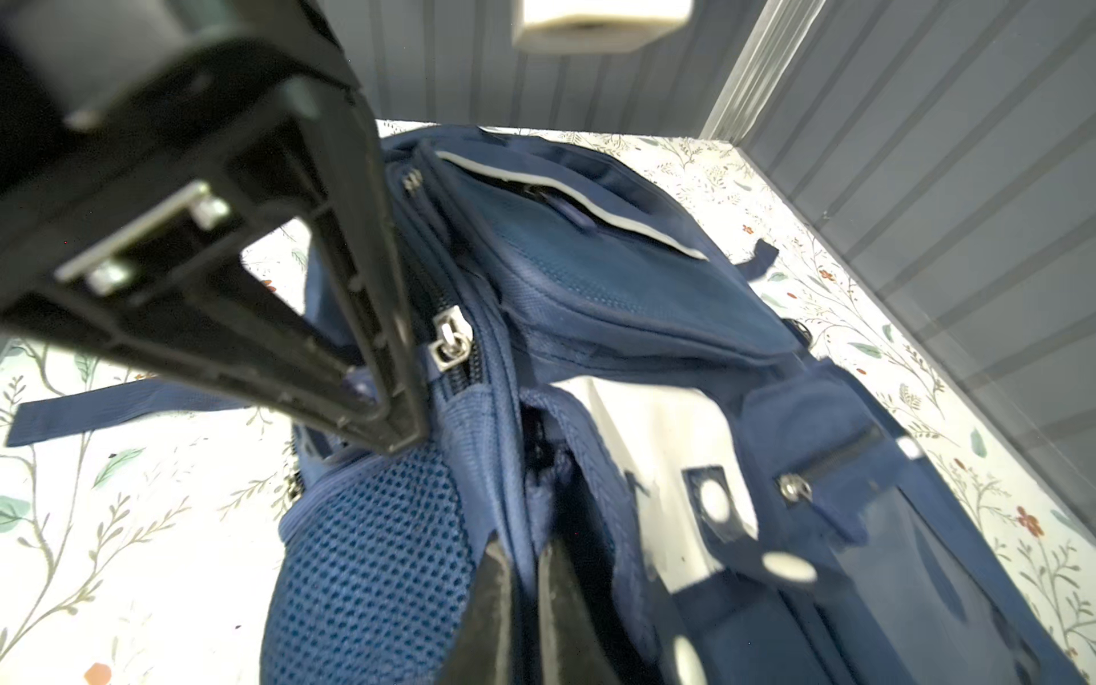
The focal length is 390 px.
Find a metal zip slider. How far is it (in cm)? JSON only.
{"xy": [451, 350], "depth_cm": 10.4}
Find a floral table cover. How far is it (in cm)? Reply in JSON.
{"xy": [142, 510], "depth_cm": 19.6}
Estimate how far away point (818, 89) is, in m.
0.489
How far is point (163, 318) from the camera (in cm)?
6.8
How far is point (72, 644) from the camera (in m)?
0.165
